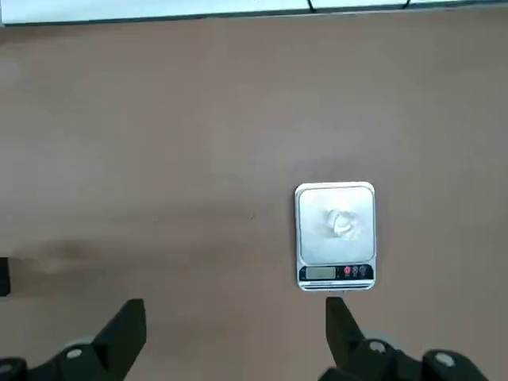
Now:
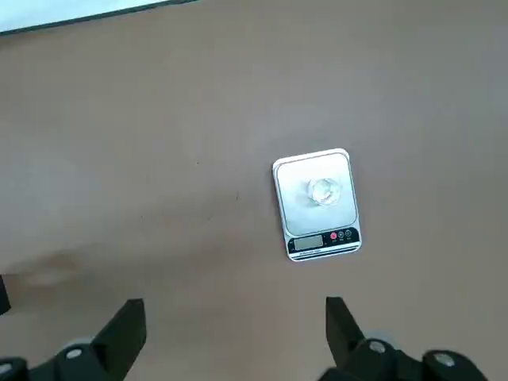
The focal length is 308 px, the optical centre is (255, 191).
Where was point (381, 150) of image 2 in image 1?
[408, 190]
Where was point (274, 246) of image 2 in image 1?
[284, 271]
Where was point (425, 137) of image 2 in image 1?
[455, 183]
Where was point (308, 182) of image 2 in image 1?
[329, 212]
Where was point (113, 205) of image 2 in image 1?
[129, 205]
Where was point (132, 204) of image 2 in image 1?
[148, 207]
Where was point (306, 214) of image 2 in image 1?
[323, 244]
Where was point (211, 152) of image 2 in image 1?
[235, 167]
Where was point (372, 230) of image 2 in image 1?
[387, 270]
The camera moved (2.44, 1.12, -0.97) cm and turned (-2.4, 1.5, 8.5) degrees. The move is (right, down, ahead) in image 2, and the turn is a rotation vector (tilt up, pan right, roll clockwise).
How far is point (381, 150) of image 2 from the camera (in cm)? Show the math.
Same point in image 1: (408, 190)
Lens distortion: small
Corrected for the turn = (408, 190) rotated by (2.4, -1.5, -8.5) degrees = (396, 155)
Parallax in x = 396 - 381 = 15 px
Pixels from centre = 396 - 255 = 141 px
Depth = (focal length · move right - pixels from centre · move ahead) / parallax = (308 · 2.44 - 141 · (-0.97)) / 15 = (751.52 - (-136.77)) / 15 = 888.29 / 15 = 59.2 cm
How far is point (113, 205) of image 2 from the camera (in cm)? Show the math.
Same point in image 1: (129, 205)
Lens distortion: small
Corrected for the turn = (129, 205) rotated by (2.4, -1.5, -8.5) degrees = (122, 211)
Parallax in x = 122 - 113 = 9 px, too small to triangulate
Depth ≈ 60.9 cm
